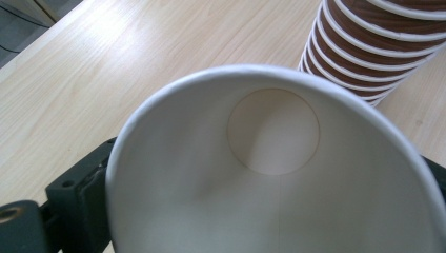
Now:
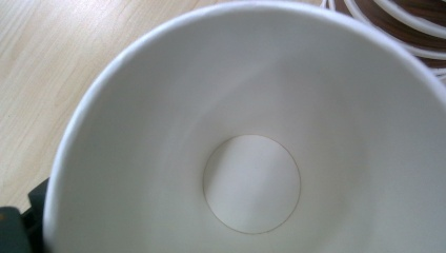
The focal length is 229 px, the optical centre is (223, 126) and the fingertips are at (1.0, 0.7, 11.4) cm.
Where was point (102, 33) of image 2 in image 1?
[142, 75]
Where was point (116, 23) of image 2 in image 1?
[150, 71]
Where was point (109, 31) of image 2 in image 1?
[146, 74]
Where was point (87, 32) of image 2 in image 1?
[131, 75]
